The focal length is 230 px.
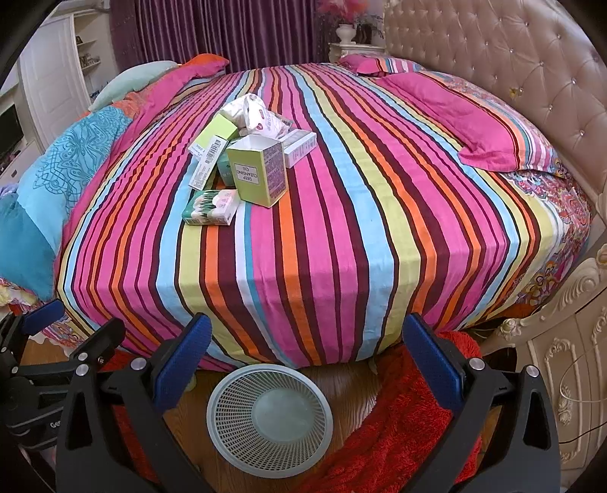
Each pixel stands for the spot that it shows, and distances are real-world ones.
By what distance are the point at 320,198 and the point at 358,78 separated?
35.23 inches

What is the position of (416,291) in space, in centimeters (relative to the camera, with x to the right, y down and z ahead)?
(14.3, 5.6, 28.1)

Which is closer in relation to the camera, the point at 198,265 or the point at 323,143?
the point at 198,265

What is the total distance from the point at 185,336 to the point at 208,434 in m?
0.70

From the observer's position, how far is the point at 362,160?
37.0 cm

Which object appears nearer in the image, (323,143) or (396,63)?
(323,143)

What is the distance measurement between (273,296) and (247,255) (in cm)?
5.8

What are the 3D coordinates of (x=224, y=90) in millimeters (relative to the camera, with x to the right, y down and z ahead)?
(-365, -686, 792)

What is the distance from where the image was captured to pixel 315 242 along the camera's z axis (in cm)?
27.2

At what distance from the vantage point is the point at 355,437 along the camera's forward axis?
196 millimetres

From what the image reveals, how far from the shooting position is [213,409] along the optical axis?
361 millimetres

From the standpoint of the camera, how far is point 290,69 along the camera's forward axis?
3.478 ft

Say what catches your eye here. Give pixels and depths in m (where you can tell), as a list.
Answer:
- white mesh basket (270, 410)
- flat teal-and-white packet (211, 208): 0.275 m
- tufted headboard (512, 57)
- carved white cabinet (569, 379)
- long lime carton (213, 146): 0.287 m
- white carton (300, 148): 0.356 m

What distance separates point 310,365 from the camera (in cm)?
45.9

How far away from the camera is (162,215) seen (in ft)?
1.03

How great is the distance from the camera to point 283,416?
0.52m

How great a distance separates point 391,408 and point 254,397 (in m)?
0.45

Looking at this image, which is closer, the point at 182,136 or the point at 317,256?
the point at 317,256
